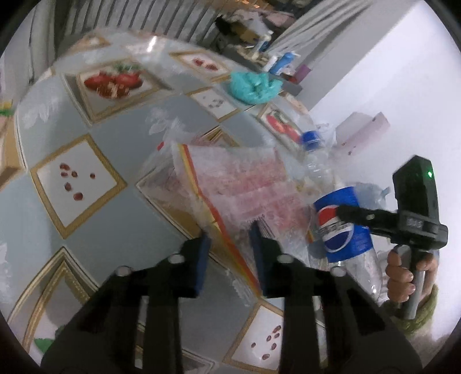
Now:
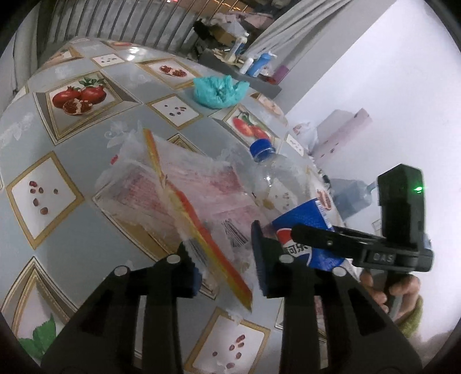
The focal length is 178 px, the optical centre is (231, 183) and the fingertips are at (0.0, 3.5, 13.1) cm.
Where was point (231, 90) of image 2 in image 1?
[266, 87]
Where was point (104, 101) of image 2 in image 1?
[141, 88]
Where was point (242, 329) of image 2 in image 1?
[279, 319]
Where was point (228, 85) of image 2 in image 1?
[264, 82]
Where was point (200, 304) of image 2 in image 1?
[240, 295]
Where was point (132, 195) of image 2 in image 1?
[180, 183]
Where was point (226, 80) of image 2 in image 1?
[262, 77]
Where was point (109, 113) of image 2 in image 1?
[147, 100]
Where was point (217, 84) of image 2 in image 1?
[254, 80]
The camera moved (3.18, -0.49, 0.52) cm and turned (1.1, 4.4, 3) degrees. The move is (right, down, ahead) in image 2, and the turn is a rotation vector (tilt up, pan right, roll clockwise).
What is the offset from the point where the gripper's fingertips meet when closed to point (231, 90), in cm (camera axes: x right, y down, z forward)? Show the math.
In image 1: (266, 87)
Lens distortion: too large to triangulate
Depth: about 27.2 cm
Right of the camera: about -0.1 cm
Down from the camera: about -15.8 cm
From the fingertips = (right, down, depth) - fingertips = (-0.1, -15.8, 27.2) - (0.0, 3.5, 13.1) = (-0.1, -19.3, 14.1) cm
Would closing now pinch that exact spot? no
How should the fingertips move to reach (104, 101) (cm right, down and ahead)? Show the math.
In image 1: (141, 88)
Lens distortion: too large to triangulate
Depth: about 17.1 cm
Right of the camera: about -16.9 cm
Down from the camera: about -10.7 cm
From the fingertips = (right, down, depth) - fingertips = (-16.9, -10.7, 17.1) - (0.0, 3.5, 13.1) = (-16.9, -14.2, 4.0) cm
Would closing now pinch that exact spot? no
